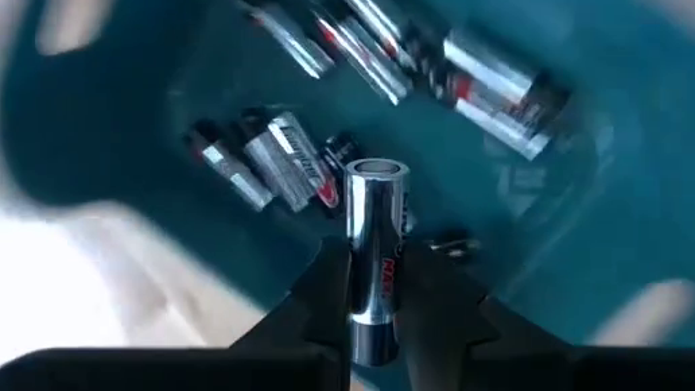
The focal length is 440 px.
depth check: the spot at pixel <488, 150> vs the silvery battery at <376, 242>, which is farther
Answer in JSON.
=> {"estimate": "spot at pixel <488, 150>"}
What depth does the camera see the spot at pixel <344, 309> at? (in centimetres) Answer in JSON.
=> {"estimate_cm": 7.0}
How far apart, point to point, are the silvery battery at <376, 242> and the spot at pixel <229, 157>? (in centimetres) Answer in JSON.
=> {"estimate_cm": 11.7}
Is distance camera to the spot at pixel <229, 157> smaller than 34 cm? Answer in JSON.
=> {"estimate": true}
